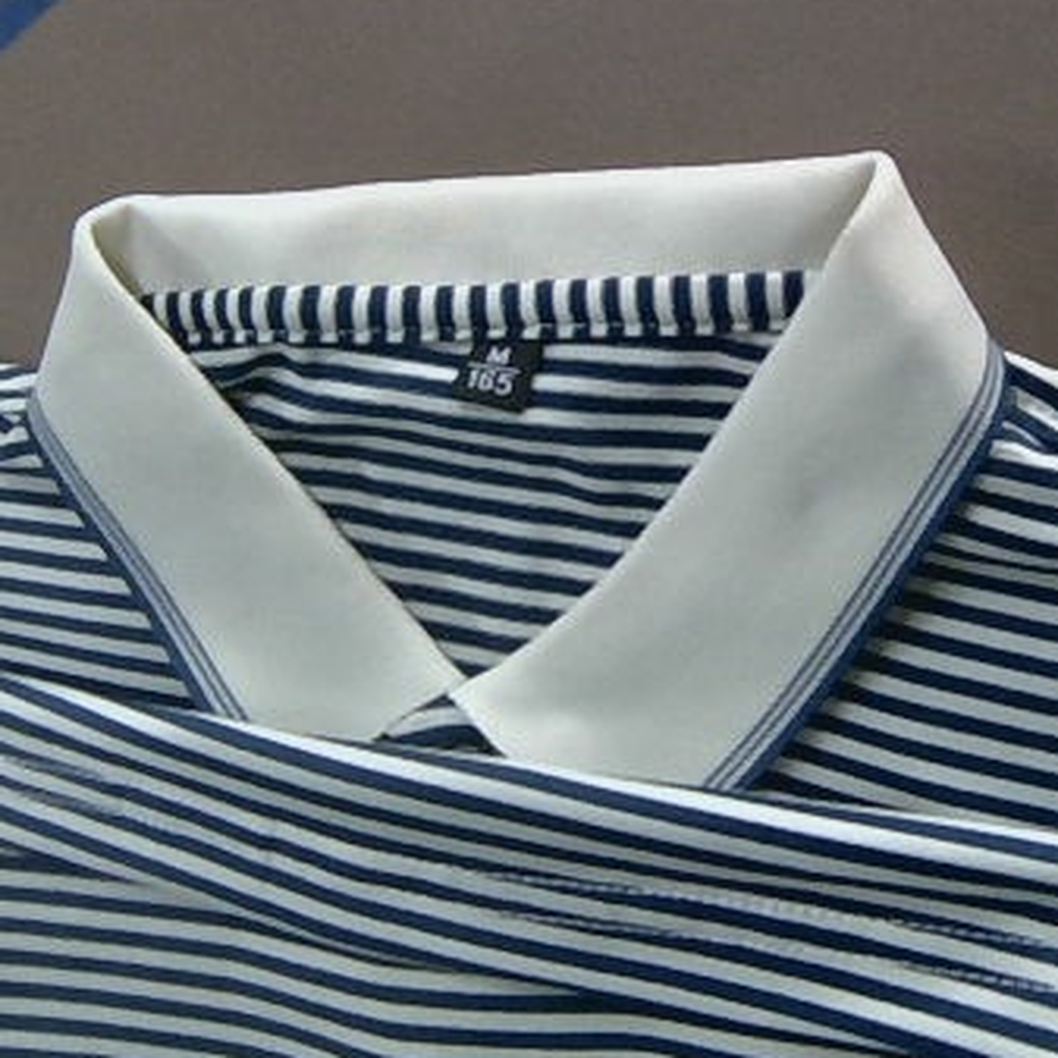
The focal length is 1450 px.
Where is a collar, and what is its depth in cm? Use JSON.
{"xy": [685, 667], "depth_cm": 26.1}
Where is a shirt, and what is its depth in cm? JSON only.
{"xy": [547, 626], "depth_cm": 27.2}
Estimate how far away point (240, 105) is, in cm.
29.3
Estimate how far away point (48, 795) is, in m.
0.28
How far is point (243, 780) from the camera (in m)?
0.27
